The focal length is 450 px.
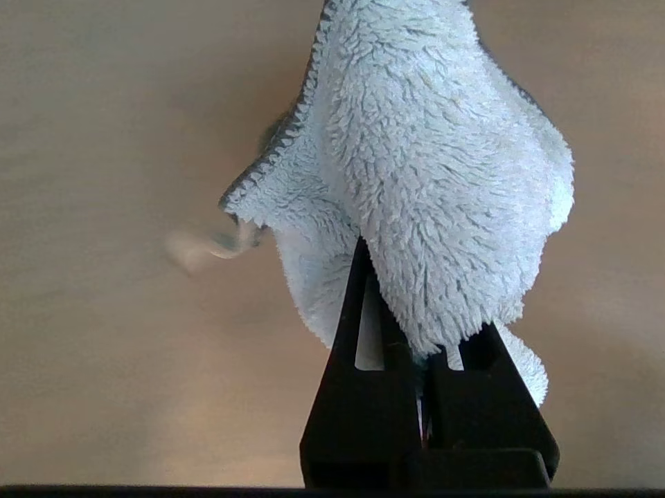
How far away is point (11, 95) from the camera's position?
0.215m

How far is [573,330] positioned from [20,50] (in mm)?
377

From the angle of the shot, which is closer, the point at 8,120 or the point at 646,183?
the point at 8,120

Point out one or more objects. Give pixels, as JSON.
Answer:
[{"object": "cloth", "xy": [433, 180]}]

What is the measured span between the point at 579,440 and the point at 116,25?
0.442 m

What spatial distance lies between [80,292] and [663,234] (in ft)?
1.285

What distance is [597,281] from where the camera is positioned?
32.3 centimetres

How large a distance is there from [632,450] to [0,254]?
0.503 meters

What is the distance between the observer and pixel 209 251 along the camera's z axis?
0.260 meters

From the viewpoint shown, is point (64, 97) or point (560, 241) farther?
point (560, 241)

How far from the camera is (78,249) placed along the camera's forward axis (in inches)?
9.57

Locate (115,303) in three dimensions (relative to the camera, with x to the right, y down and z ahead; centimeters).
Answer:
(-11.9, 3.0, 25.7)

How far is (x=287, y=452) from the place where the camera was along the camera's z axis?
317 mm

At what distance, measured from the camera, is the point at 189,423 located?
0.292 metres

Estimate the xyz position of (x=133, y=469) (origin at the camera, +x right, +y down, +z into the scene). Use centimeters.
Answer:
(-12.6, 14.1, 29.3)

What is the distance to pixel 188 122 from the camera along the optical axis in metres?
0.236

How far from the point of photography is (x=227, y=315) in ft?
0.903
